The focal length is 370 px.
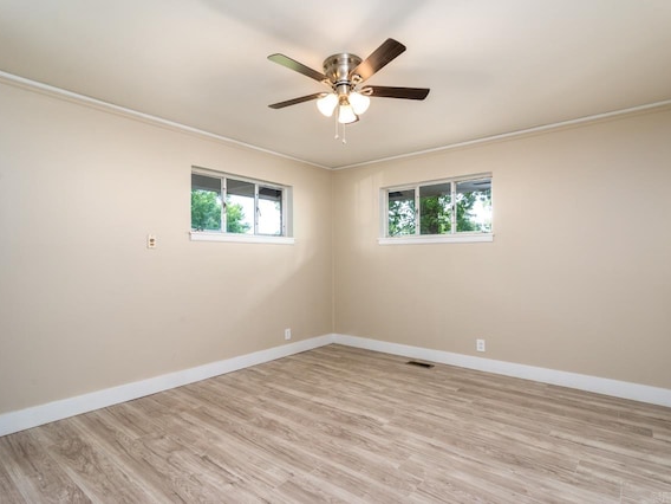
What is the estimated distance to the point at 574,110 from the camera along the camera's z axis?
3.27 meters

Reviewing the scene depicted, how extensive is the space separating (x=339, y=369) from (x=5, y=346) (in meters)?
2.86

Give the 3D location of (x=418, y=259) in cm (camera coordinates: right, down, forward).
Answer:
(101, 9, 456)

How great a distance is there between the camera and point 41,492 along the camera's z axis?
1.94 metres

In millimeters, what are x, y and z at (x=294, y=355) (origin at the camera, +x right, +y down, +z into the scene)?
(-515, 1298, 4675)

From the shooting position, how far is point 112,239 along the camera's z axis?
3.11 metres

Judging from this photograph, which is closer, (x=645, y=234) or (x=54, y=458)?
(x=54, y=458)

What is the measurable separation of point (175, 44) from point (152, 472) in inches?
99.0

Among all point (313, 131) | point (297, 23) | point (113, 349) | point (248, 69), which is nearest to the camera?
point (297, 23)

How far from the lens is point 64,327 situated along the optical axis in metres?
2.84

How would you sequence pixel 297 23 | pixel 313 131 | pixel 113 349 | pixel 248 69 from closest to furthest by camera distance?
pixel 297 23 → pixel 248 69 → pixel 113 349 → pixel 313 131

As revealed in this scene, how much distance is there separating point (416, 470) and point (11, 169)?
3.34 m

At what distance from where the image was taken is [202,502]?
73.8 inches

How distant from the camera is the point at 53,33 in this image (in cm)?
212

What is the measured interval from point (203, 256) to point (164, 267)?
0.42m

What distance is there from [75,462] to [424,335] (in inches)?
137

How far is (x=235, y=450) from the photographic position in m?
2.38

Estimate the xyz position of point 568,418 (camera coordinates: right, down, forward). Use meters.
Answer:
(1.77, 1.26, 2.85)

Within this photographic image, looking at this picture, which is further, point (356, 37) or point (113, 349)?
point (113, 349)

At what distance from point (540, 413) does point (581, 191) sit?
2043 millimetres

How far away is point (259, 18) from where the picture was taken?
200cm

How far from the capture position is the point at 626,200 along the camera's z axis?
10.8ft
